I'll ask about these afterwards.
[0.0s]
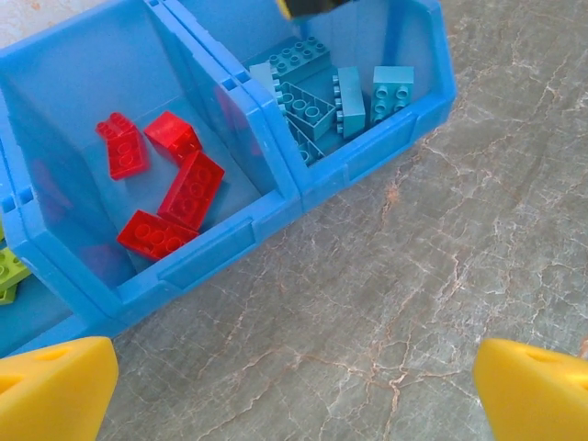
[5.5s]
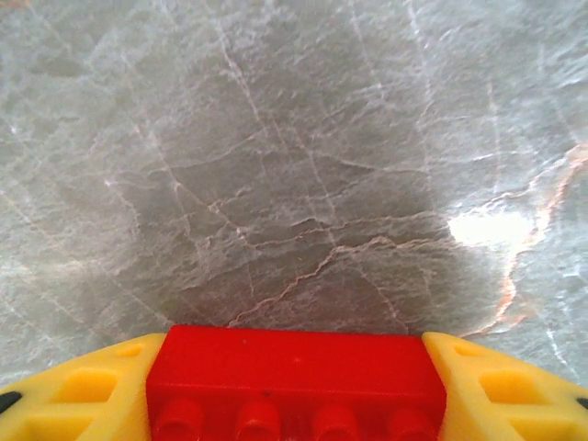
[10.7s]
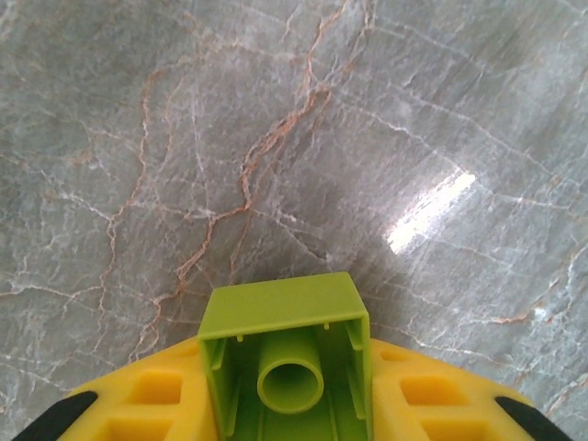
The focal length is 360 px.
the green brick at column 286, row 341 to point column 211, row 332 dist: 1.6 centimeters
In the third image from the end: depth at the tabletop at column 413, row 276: 27.5 centimeters
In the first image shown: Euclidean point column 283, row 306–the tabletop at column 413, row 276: 10.2 centimeters
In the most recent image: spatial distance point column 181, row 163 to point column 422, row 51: 5.7 centimeters
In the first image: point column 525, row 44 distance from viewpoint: 38.1 centimeters
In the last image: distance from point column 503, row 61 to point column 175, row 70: 7.0 centimeters
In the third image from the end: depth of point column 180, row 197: 30.0 centimeters
